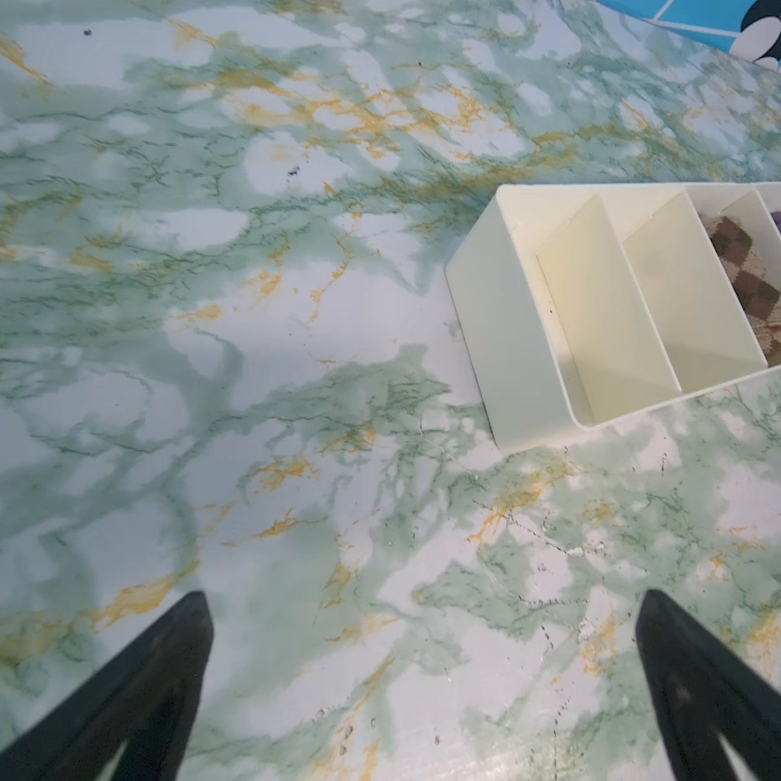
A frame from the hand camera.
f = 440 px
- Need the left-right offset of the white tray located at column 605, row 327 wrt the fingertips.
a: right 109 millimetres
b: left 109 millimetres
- a
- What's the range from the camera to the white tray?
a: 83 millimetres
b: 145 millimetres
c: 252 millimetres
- c
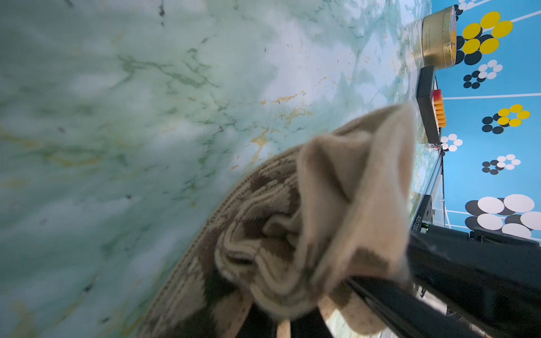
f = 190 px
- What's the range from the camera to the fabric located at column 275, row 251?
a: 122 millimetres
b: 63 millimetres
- b
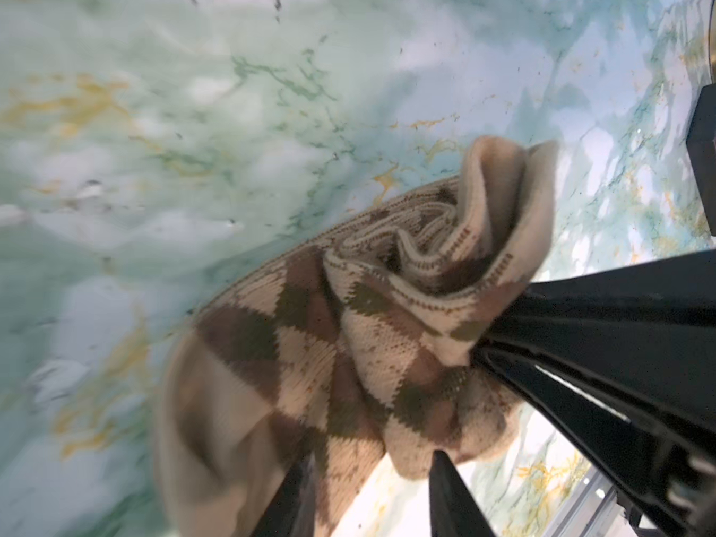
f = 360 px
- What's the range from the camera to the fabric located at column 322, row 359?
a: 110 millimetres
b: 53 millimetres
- a
